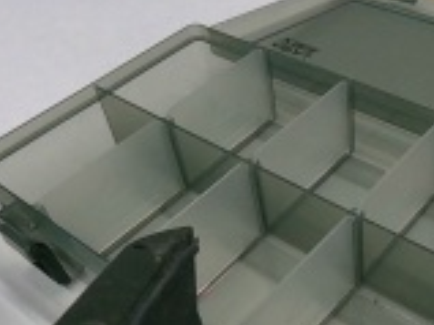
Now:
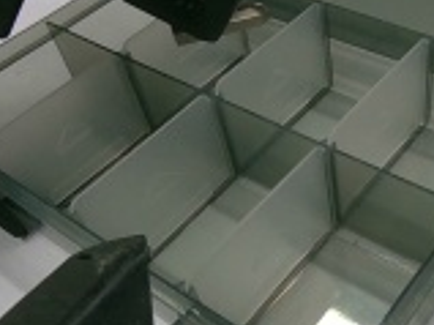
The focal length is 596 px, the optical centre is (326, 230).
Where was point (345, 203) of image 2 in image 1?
[367, 264]
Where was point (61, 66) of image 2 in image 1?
[105, 128]
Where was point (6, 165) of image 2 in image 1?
[59, 218]
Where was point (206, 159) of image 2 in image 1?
[240, 219]
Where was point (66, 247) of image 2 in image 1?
hidden
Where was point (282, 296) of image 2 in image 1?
out of view
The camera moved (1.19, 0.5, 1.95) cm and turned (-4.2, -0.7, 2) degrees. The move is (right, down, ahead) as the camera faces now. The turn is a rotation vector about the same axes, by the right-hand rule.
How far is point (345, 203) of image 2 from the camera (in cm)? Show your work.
Match in image 1: (367, 264)
Lens distortion: small
With the camera's turn undone = (367, 264) rotated by (4.2, 0.7, -2) degrees = (375, 219)
Parallax in x = 375 - 345 = 30 px
Pixels from centre = 375 - 326 = 49 px
Depth = (focal length * move right - pixels from centre * move ahead) / parallax = (596 * 1.19 - 49 * 1.95) / 30 = (709.24 - 95.55) / 30 = 613.69 / 30 = 20.5 cm
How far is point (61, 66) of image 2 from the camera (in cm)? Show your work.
Match in image 1: (105, 128)
Lens distortion: small
With the camera's turn undone = (105, 128) rotated by (4.2, 0.7, -2) degrees = (106, 91)
Parallax in x = 106 - 61 = 45 px
Pixels from centre = 106 - 326 = -220 px
Depth = (focal length * move right - pixels from centre * move ahead) / parallax = (596 * 1.19 - (-220) * 1.95) / 45 = (709.24 - (-429)) / 45 = 1138.24 / 45 = 25.3 cm
